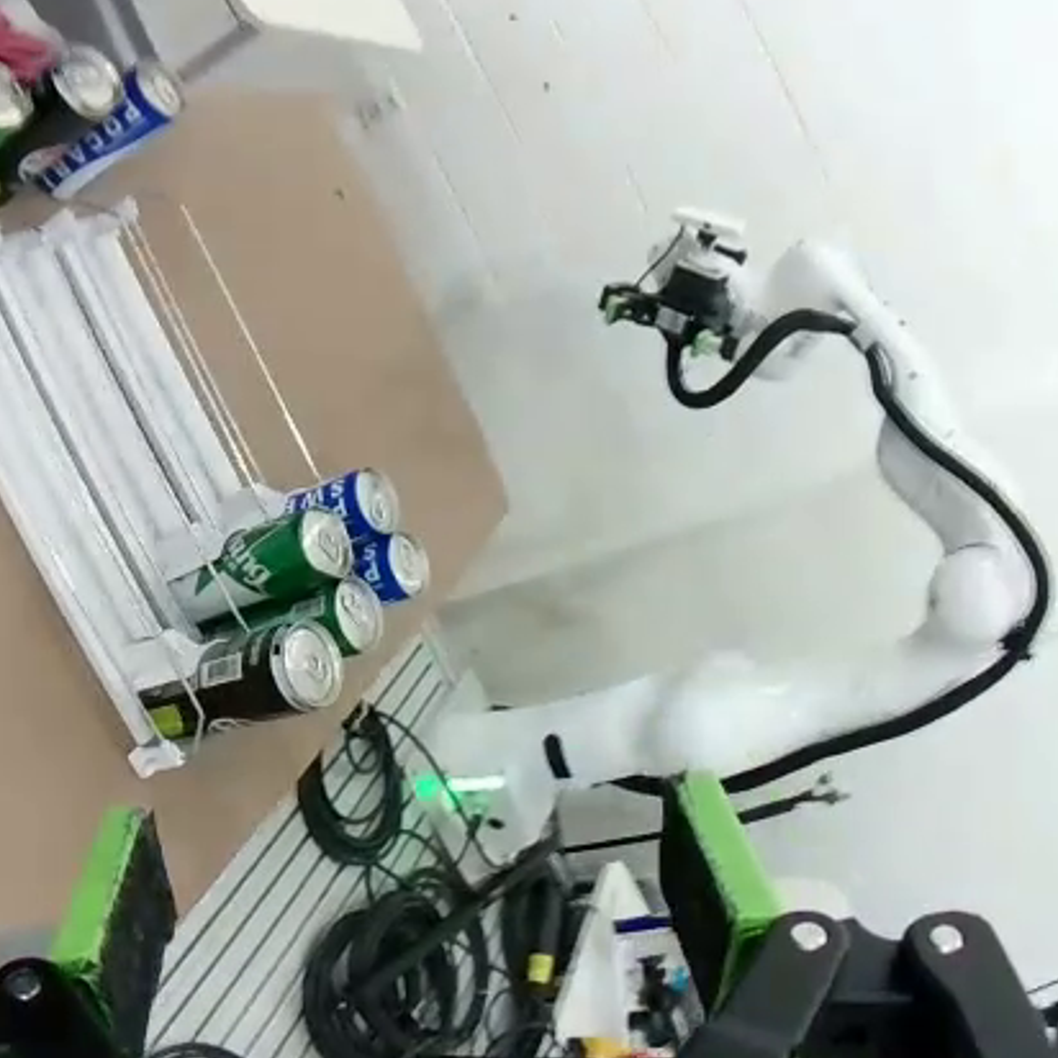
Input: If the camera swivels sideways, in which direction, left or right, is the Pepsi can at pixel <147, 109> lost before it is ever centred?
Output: right
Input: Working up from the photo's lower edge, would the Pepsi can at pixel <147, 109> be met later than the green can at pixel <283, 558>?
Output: yes
